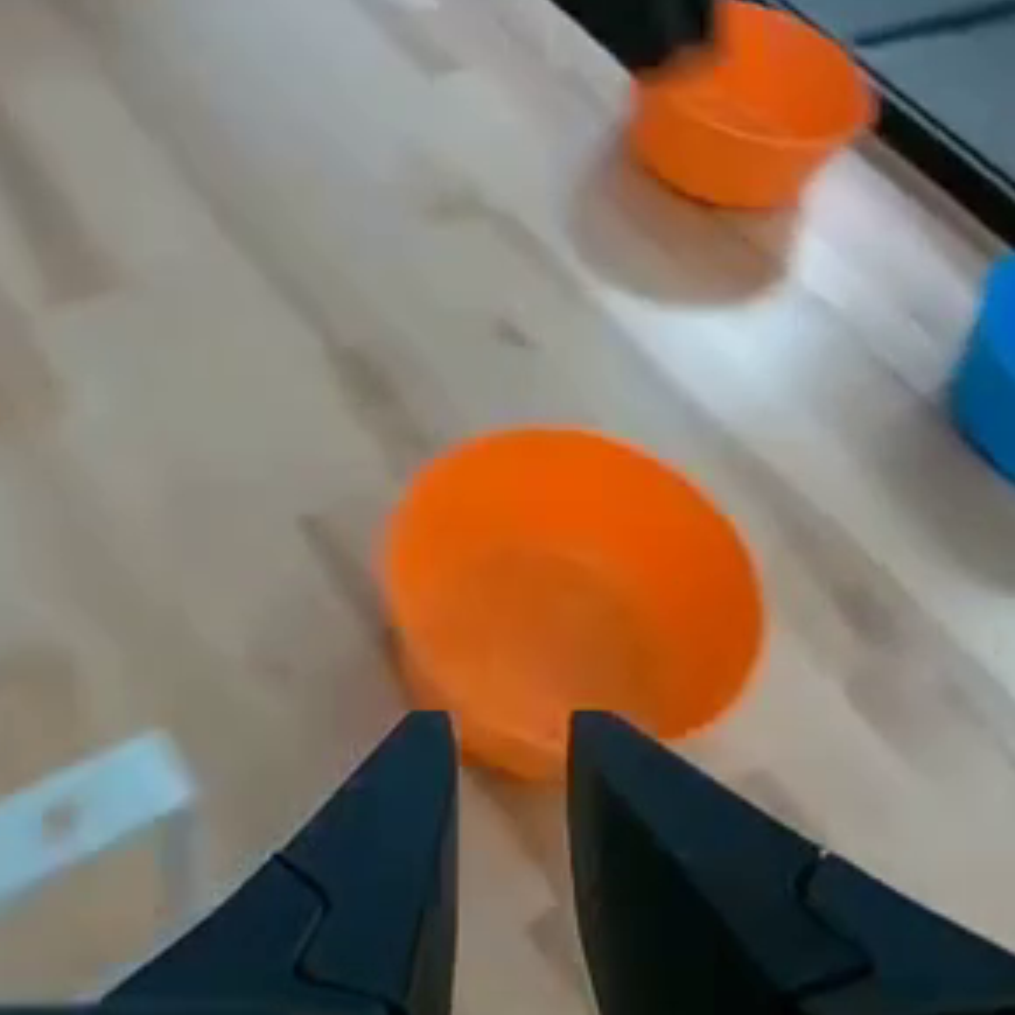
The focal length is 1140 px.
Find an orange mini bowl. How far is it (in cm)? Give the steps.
Position in the image: (568, 586)
Endpoints: (402, 644), (738, 535)
Size in the image = √((738 − 402)² + (644 − 535)²) = 353 px
Real size ≈ 11.3 cm
Distance = focal length × real size ÷ size in the image = 1140 × 11.3 ÷ 353 = 36.5 cm
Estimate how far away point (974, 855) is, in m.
0.365
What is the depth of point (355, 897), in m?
0.069
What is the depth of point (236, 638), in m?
0.365
